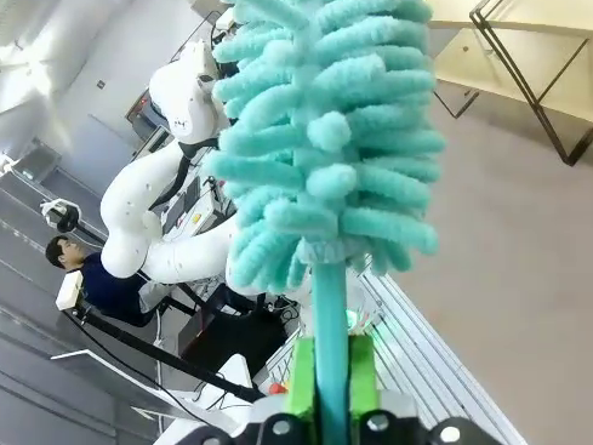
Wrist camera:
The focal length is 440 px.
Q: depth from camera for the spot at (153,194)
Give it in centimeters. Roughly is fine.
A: Approximately 101 centimeters.
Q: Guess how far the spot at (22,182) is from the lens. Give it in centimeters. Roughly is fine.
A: Approximately 499 centimeters.
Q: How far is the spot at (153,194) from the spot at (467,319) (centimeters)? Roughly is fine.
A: Approximately 74 centimeters.
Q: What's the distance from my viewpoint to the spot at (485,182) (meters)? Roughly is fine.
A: Approximately 0.87 meters.
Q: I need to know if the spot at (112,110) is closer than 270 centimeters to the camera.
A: No.
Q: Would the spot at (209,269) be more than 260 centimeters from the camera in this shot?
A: No.
